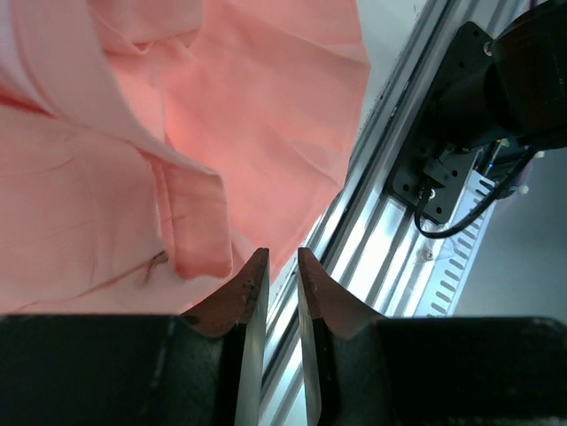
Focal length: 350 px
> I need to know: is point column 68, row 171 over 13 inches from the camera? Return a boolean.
False
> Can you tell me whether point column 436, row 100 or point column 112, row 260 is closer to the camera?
Point column 112, row 260.
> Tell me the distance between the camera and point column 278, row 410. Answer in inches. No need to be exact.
11 inches.
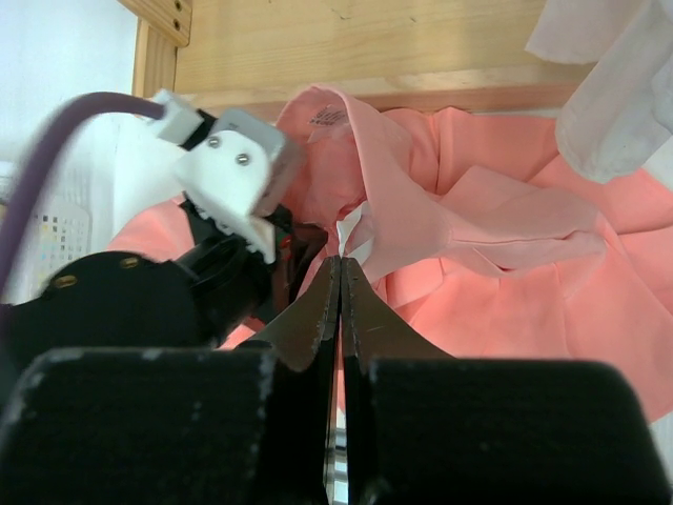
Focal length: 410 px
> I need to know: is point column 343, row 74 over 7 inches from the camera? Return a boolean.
True
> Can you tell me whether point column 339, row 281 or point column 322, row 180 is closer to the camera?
Point column 339, row 281.
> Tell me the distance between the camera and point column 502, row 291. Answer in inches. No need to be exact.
14 inches.
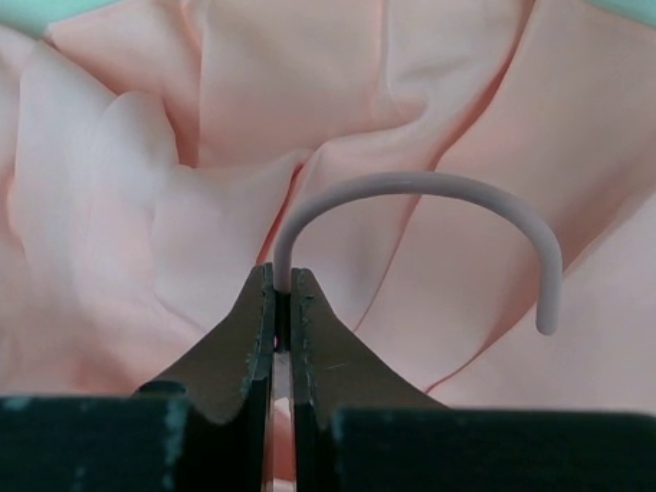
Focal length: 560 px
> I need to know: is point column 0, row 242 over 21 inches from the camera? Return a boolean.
False
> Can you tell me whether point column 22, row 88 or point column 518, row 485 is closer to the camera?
Point column 518, row 485.
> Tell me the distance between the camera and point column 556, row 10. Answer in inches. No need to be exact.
10 inches.
